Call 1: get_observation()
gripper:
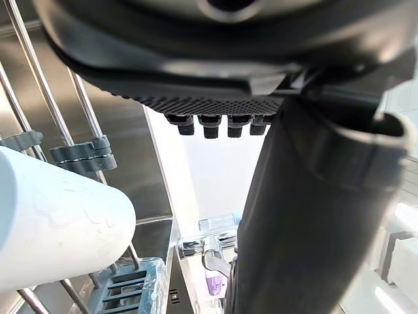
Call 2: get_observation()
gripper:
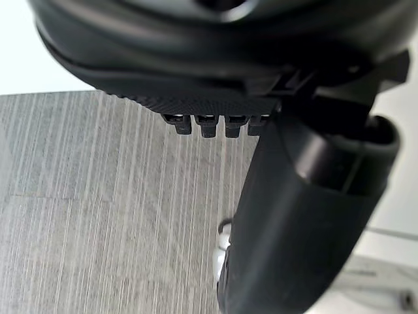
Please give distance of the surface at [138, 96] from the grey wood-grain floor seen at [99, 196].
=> Approx. 68.0 cm
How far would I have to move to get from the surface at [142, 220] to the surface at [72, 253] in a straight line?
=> Approx. 25.9 cm
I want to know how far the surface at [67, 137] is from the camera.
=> Approx. 67.0 cm
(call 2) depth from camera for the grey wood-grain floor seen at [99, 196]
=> Approx. 62.2 cm
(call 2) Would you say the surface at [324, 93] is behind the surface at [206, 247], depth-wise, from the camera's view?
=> No
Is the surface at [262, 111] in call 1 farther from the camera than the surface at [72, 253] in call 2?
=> No
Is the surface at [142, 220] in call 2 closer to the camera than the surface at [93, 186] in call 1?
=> No
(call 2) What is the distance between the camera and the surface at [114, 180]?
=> Approx. 62.5 cm
